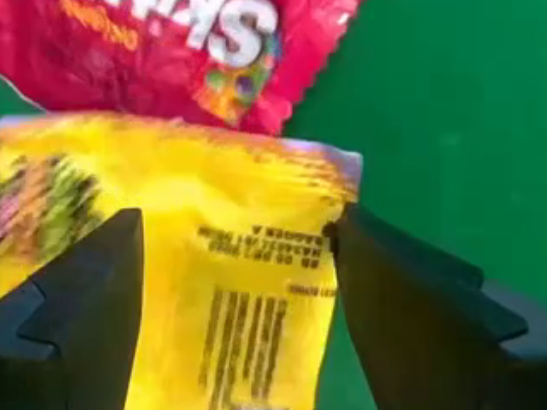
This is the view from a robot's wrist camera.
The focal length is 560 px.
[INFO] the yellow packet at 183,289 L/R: Left.
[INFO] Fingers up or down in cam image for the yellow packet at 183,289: Down.
